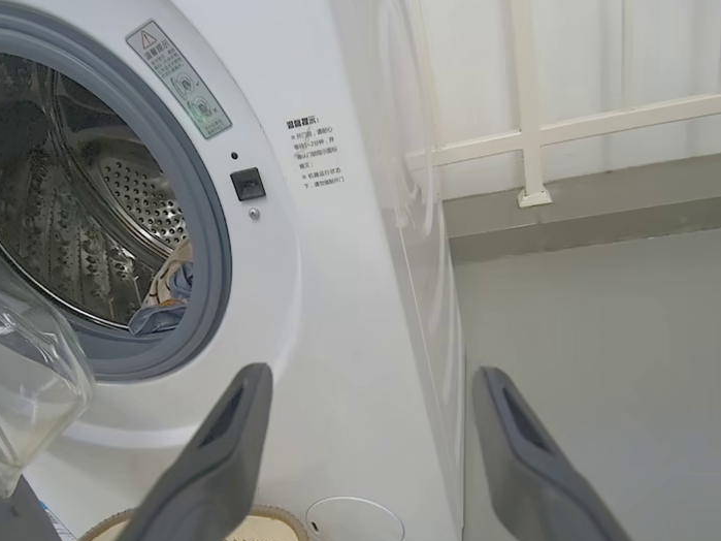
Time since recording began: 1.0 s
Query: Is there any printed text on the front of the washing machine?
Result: Yes, there is printed text on its front.
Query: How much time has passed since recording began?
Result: 1.0 s has passed since recording began.
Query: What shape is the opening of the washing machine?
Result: Round
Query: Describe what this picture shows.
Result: A gripper with two grey fingers is in front of a white front-loading washing machine with its door open and some fabric in the drum, beside a pale railing and a grey floor.
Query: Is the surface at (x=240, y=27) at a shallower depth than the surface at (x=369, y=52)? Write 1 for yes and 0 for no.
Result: 1
